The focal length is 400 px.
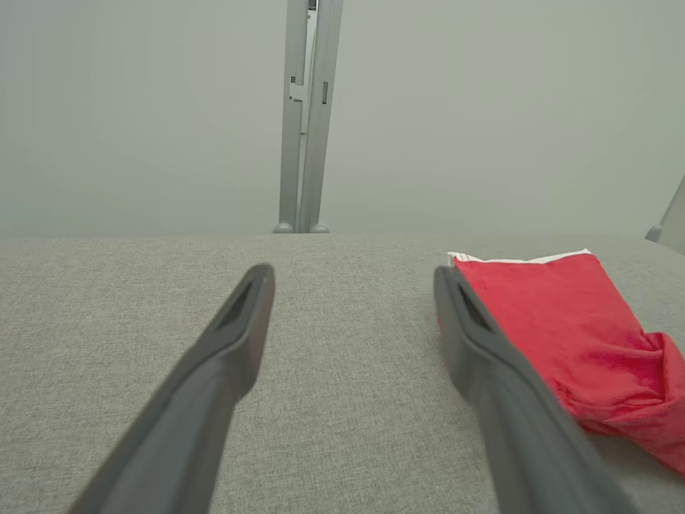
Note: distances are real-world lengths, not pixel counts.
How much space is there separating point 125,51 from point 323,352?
22.03 inches

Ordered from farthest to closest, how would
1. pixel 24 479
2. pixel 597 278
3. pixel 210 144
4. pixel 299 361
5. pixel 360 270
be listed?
pixel 210 144 → pixel 360 270 → pixel 597 278 → pixel 299 361 → pixel 24 479

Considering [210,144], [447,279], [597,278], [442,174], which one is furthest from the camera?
[442,174]

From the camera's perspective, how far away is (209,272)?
0.35 metres

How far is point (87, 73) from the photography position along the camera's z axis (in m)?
0.57

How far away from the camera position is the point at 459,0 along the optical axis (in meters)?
0.65

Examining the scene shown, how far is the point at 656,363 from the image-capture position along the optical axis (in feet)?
0.80

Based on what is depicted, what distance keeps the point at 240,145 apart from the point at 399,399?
0.55 metres

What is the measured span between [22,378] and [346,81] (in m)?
0.60

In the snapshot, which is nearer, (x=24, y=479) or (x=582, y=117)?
(x=24, y=479)

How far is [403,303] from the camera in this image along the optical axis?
1.124 feet

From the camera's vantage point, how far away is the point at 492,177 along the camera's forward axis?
83.1 centimetres

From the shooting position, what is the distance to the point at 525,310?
0.891ft

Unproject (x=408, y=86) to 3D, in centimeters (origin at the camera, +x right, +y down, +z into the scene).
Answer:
(11.6, -30.0, 69.7)

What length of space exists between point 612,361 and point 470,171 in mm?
631

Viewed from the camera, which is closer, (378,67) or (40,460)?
(40,460)

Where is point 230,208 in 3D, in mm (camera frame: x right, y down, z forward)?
(-207, -90, 729)

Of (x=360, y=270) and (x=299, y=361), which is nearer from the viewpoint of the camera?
(x=299, y=361)

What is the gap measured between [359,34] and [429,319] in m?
0.51

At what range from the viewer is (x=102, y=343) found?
0.26 meters

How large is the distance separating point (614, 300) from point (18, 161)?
791 mm

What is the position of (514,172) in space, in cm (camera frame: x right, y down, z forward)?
(36.4, -18.0, 84.0)

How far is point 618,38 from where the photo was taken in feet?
2.46
